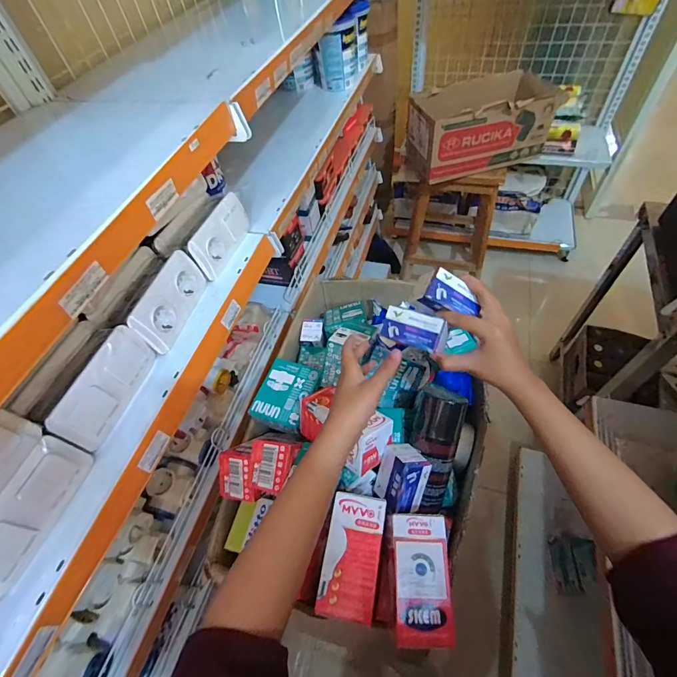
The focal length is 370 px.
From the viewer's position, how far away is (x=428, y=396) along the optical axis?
0.513 m

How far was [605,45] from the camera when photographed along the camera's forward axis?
5.747ft

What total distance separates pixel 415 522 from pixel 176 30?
116.8 centimetres

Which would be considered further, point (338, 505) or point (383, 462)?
point (383, 462)

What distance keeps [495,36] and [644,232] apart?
1.382 m

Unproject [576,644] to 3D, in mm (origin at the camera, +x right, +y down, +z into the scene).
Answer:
(656, 841, 1032)

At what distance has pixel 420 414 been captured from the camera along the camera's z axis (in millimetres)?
525

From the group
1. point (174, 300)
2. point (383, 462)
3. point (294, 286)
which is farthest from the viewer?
point (294, 286)

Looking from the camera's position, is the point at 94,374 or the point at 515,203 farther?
the point at 515,203

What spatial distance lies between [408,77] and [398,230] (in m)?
0.792

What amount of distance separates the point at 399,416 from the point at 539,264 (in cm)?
203.4

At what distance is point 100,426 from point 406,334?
0.397 metres

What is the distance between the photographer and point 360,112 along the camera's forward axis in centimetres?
131.9

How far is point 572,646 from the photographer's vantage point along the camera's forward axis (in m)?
1.033

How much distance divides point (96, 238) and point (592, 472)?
54.2cm

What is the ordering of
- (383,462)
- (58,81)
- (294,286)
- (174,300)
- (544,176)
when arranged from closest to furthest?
(383,462)
(174,300)
(58,81)
(294,286)
(544,176)

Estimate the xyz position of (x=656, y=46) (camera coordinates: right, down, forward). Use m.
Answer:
(1.547, -1.420, 1.827)

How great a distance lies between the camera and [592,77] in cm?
185.7

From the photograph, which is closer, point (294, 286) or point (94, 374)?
point (94, 374)

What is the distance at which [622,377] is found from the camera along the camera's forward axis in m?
1.069

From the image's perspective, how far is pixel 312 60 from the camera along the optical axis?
1101 millimetres

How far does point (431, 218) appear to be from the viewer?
2.090 metres

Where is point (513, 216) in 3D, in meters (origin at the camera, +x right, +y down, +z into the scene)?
(0.936, -0.655, 2.007)
